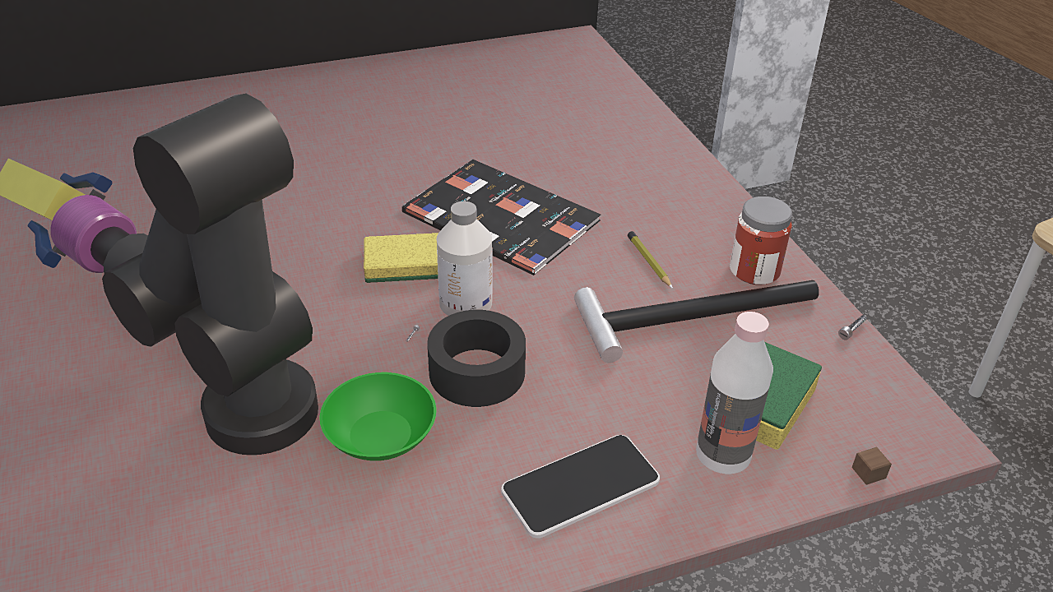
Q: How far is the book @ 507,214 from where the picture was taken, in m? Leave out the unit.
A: 1.38
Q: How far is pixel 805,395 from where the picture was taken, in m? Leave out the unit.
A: 1.09
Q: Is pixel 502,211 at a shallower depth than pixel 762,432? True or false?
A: False
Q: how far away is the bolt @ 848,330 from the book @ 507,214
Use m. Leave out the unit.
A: 0.48
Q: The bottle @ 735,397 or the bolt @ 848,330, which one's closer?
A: bottle
